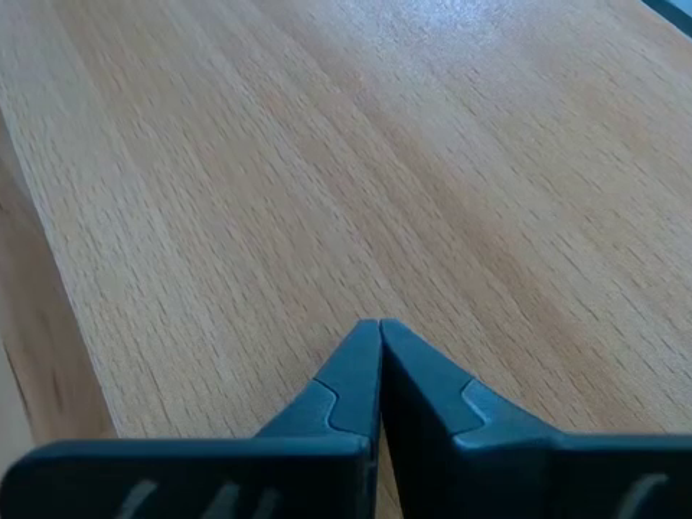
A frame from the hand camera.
the point at <41, 340> z distance from camera: 253 millimeters
camera range to the point at <430, 201>: 140 millimeters
the point at <486, 391>-to-point at <364, 297> depth gap: 54 millimeters
viewer distance to the point at <379, 338>: 95 millimeters
nearest to cam (the point at <669, 426>|the point at <260, 466>): The point at <260, 466>
the point at <41, 340> to the point at <364, 297> straight line: 216 millimeters
